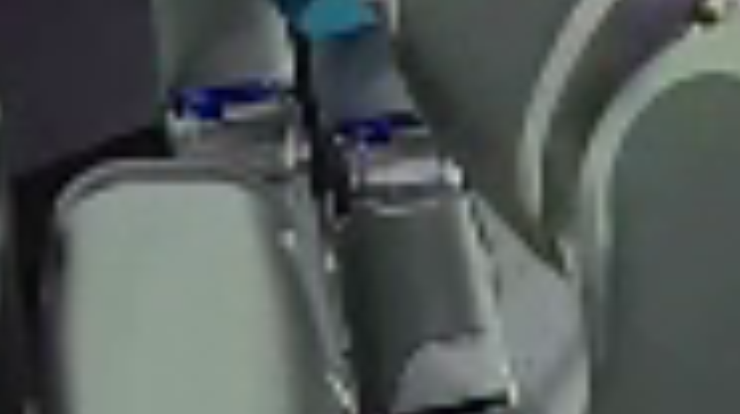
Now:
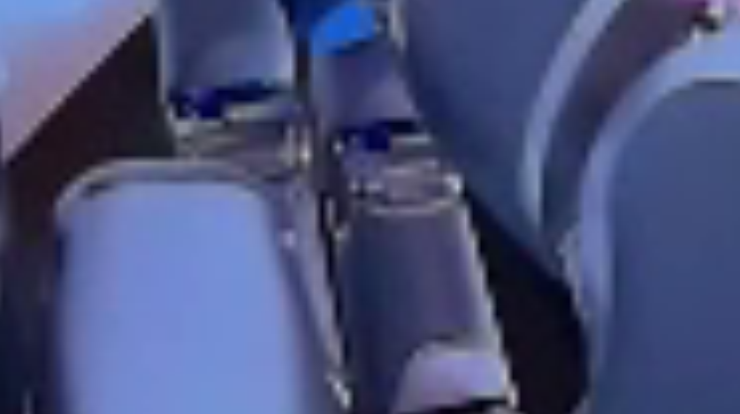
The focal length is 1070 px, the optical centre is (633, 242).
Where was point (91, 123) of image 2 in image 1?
out of view
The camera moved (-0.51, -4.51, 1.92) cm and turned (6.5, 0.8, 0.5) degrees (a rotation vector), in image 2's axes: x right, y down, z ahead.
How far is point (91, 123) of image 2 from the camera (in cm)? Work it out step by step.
Match in image 1: out of view, so can't triangulate
Depth by eye ≈ 27.8 cm
